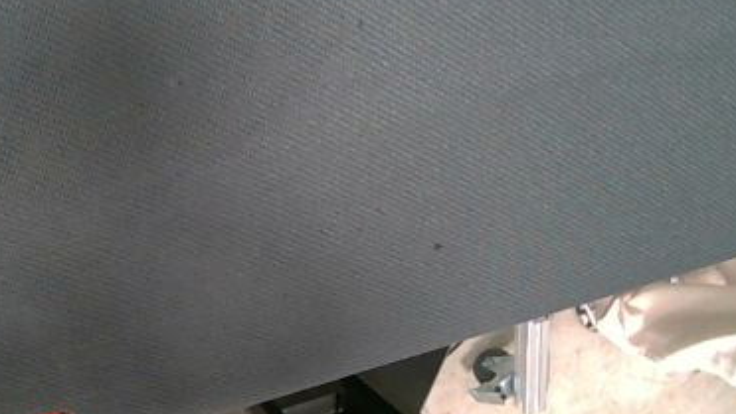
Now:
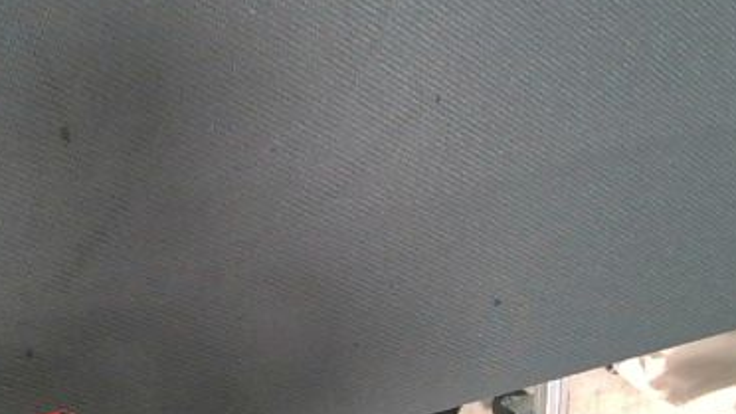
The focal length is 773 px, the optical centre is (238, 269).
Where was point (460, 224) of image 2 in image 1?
[392, 162]
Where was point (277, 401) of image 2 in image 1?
[205, 358]
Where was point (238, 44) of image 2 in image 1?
out of view
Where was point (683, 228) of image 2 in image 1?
[634, 163]
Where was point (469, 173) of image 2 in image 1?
[400, 106]
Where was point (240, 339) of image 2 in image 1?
[158, 293]
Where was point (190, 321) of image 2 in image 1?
[102, 275]
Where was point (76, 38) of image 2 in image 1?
out of view
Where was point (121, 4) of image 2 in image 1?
out of view
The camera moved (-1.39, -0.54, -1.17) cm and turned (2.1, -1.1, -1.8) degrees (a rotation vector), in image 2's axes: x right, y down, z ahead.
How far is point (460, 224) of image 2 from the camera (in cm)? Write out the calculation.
Same point in image 1: (392, 162)
Lens distortion: small
With the camera's turn undone = (392, 162) rotated by (-2.1, 1.1, 1.8) degrees = (410, 195)
Parallax in x = 410 − 460 = -50 px
Pixels from centre = 410 − 238 = 172 px
Depth = (focal length × move right − pixels from centre × move ahead) / parallax = (773 × (-1.39) − 172 × (-1.17)) / (-50) = (-1074.47 − (-201.24)) / (-50) = -873.23 / (-50) = 17.5 cm
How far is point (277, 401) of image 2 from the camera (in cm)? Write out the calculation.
Same point in image 1: (205, 358)
Lens distortion: small
With the camera's turn undone = (205, 358) rotated by (-2.1, 1.1, 1.8) degrees = (216, 386)
Parallax in x = 216 − 277 = -61 px
Pixels from centre = 216 − 238 = -22 px
Depth = (focal length × move right − pixels from centre × move ahead) / parallax = (773 × (-1.39) − (-22) × (-1.17)) / (-61) = (-1074.47 − 25.74) / (-61) = -1100.21 / (-61) = 18.0 cm
